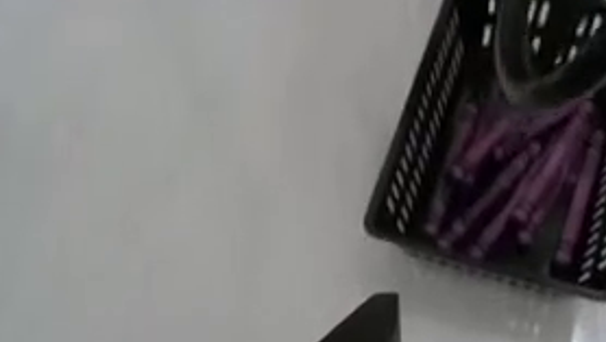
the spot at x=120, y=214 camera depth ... 39 centimetres.
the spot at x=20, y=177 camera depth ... 41 centimetres.
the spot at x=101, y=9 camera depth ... 45 centimetres.
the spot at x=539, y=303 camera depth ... 33 centimetres.
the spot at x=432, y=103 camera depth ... 35 centimetres.
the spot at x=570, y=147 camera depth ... 36 centimetres.
